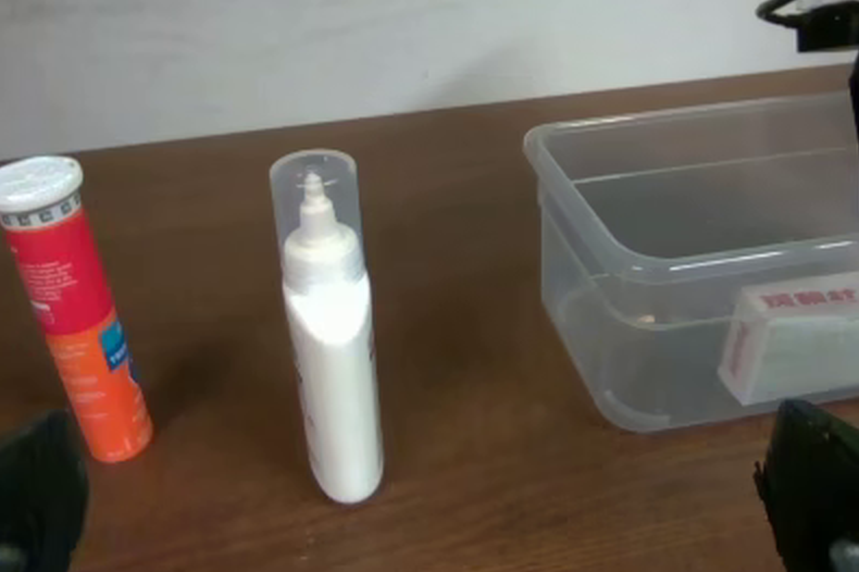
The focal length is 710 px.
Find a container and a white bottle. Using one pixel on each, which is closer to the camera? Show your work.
Container: at (696, 199), depth ≈ 39.8 cm
White bottle: at (325, 266), depth ≈ 23.9 cm
Compare the depths: 23.9 < 39.8
Answer: white bottle
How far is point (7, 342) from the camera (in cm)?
38.9
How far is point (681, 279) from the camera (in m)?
0.257
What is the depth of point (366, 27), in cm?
60.3
